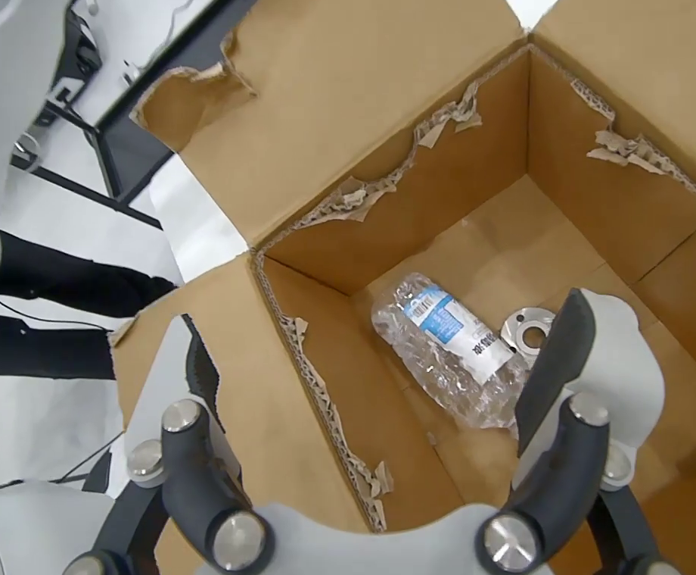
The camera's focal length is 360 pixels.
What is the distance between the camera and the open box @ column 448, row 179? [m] 0.297
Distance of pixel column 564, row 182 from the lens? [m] 0.284
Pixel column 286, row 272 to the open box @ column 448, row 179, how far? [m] 0.151
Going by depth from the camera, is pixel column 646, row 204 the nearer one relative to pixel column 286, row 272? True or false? True
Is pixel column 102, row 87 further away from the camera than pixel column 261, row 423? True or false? True
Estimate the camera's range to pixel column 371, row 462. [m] 0.219
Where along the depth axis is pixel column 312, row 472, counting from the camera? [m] 0.209
